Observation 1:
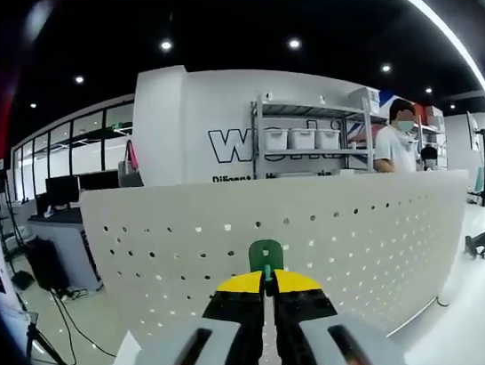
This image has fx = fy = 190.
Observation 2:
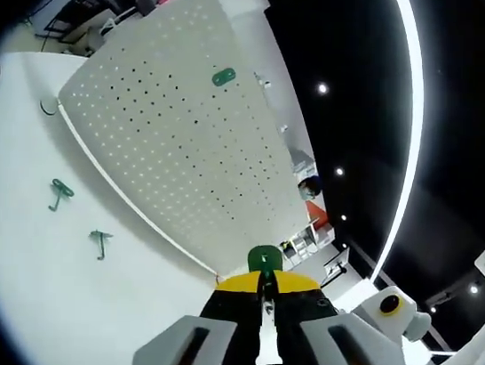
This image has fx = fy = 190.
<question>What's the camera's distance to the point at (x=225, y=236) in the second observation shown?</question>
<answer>0.512 metres</answer>
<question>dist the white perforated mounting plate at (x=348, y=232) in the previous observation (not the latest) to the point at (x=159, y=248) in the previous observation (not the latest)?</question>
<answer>0.190 metres</answer>
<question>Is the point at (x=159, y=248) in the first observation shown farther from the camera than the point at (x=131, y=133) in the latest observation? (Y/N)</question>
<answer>N</answer>
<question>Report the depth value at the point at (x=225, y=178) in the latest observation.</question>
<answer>0.420 metres</answer>
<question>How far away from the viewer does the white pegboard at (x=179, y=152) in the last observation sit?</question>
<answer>0.359 metres</answer>
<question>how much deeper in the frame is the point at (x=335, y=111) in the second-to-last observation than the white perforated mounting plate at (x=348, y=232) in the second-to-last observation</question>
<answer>1.982 metres</answer>
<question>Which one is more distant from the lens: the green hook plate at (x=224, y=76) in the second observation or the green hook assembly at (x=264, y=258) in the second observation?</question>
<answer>the green hook plate</answer>
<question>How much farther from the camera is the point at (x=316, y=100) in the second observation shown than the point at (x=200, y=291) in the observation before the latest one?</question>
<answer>2.597 metres</answer>
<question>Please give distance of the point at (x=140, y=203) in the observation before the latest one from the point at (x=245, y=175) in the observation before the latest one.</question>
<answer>2.467 metres</answer>
